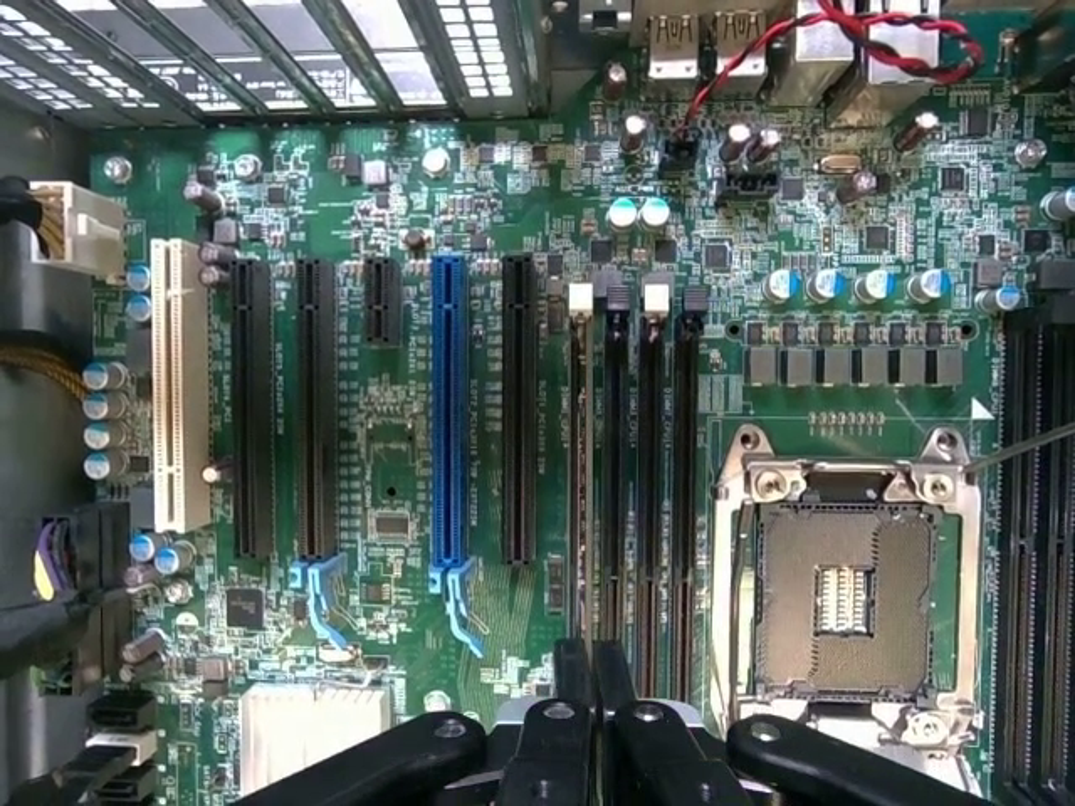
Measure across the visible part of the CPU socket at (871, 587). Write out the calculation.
True span ~ 7.8 cm
Edge pixels: (713, 584), (980, 590)
Span in the image = sqrt((980 - 713)**2 + (590 - 584)**2) = 267 px
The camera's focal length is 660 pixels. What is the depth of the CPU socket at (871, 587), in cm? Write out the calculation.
Depth = focal length * true span / span in the image = 660 * 7.8 / 267 = 19.3 cm
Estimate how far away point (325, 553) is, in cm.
19.9
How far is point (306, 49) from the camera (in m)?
0.16
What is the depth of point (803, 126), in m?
0.19
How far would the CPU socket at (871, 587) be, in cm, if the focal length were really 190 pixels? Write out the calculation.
Depth = focal length * true span / span in the image = 190 * 7.8 / 267 = 5.6 cm
